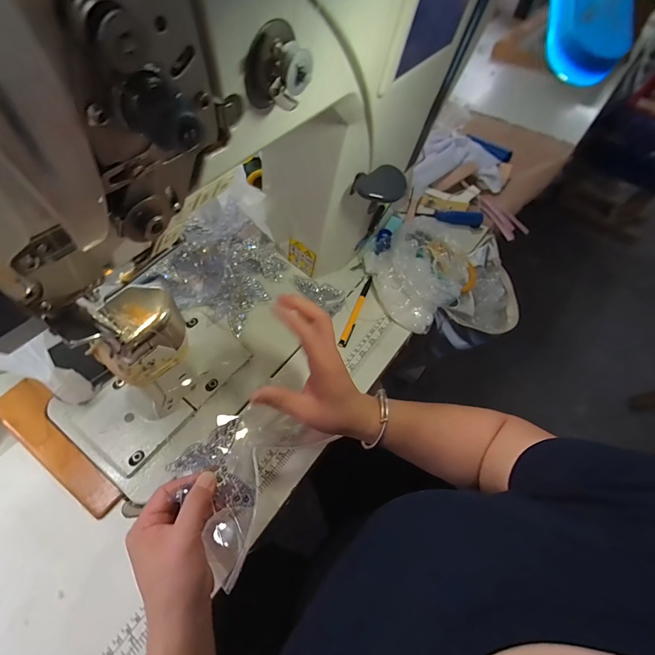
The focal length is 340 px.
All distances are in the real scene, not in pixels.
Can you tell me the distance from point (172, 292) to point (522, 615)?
1.600ft

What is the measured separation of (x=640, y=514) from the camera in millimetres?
201

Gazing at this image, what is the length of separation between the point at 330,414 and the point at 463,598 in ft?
0.524

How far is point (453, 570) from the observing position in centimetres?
23.3

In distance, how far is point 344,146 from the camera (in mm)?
341

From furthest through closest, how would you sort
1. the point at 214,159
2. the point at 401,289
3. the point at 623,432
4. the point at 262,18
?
the point at 623,432
the point at 401,289
the point at 214,159
the point at 262,18

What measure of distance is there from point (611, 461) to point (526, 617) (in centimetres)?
12.4

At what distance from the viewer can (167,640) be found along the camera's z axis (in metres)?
0.250

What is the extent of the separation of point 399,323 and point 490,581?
1.123ft

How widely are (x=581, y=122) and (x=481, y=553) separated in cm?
123.2

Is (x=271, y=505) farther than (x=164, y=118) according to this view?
Yes

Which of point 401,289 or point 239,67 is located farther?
point 401,289

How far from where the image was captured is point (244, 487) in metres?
0.332

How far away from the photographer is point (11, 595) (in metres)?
0.333

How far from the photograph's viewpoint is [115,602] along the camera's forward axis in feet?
1.098

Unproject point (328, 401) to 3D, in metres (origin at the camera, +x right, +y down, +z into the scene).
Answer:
(0.001, 0.069, 0.317)

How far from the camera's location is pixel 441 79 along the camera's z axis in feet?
1.269

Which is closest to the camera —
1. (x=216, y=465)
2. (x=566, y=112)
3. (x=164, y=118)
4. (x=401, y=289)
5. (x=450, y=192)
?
(x=164, y=118)

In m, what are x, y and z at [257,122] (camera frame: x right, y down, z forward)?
(-0.041, -0.121, 0.201)

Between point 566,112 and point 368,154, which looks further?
point 566,112

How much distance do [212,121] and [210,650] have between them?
1.268 ft

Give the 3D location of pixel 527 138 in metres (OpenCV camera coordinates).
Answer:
(0.498, -0.472, 0.852)

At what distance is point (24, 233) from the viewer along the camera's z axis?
142 millimetres
